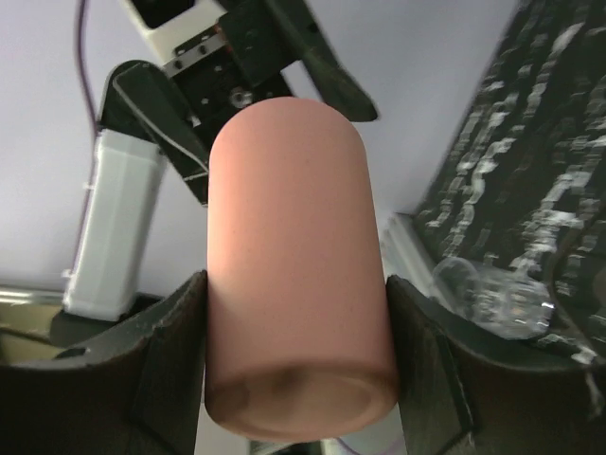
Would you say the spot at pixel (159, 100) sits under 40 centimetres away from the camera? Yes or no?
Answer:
yes
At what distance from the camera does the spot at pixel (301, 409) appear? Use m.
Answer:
0.111 metres
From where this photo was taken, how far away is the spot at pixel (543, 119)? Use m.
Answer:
0.392 metres
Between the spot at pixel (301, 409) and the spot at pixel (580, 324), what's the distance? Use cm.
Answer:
32.7 centimetres
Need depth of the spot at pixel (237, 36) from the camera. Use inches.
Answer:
9.9 inches
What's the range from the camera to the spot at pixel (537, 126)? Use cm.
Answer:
39.8 centimetres
